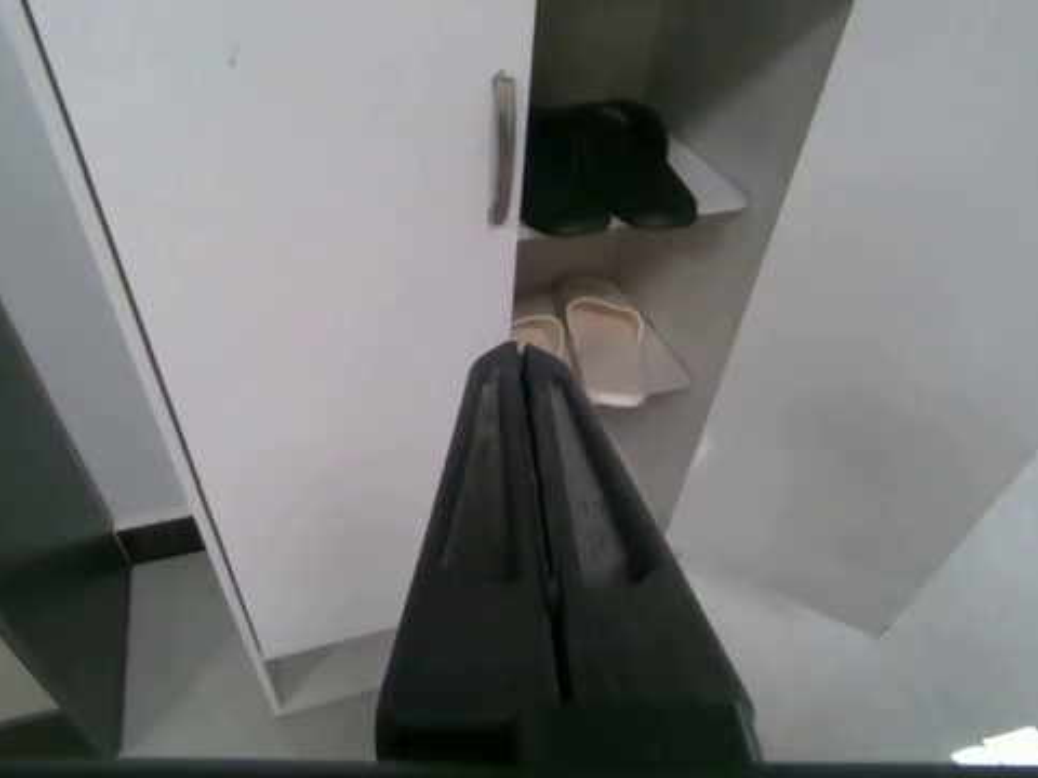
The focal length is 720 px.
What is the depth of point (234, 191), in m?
0.388
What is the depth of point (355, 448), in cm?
55.4
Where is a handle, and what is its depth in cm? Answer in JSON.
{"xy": [504, 87], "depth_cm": 38.5}
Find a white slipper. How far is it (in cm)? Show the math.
Position in the image: (602, 316)
Endpoints: (572, 349), (644, 332)
Size in the image = sqrt((644 - 572)**2 + (349 - 332)**2) = 74 px
Physical size ~ 8.2 cm
Distance from the camera = focal length * physical size / size in the image = 720 * 8.2 / 74 = 79.8 cm
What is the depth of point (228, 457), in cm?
52.0
